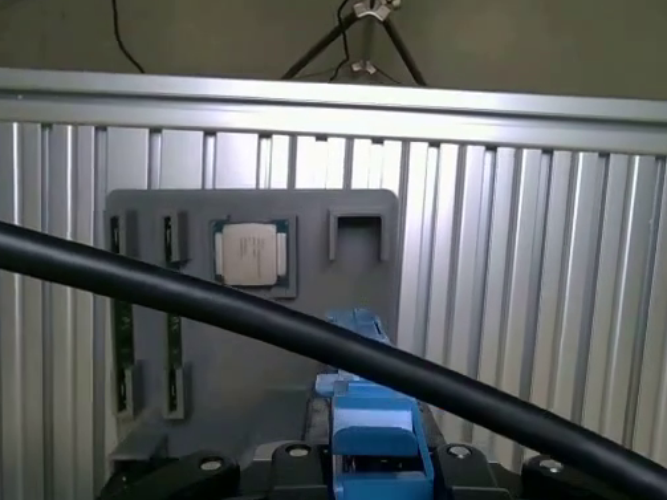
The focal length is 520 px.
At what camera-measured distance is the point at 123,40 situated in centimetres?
121.9

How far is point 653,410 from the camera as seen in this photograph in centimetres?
38.2

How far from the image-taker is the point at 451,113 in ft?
1.23

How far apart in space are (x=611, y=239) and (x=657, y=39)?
3.711 ft

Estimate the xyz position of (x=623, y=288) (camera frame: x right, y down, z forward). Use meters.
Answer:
(0.211, 0.028, 0.379)

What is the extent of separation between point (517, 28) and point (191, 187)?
43.99 inches

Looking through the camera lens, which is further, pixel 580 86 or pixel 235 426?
pixel 580 86

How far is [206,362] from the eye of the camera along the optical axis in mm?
375

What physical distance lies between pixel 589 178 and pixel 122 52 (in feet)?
3.77

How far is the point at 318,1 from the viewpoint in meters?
1.22

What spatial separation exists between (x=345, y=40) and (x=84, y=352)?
0.97 m

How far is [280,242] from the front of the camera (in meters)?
0.36

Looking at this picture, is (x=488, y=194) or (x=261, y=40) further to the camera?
(x=261, y=40)

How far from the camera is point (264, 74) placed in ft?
4.01

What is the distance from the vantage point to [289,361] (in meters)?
0.37

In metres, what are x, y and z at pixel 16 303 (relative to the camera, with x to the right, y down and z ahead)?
(-0.237, 0.040, 0.382)
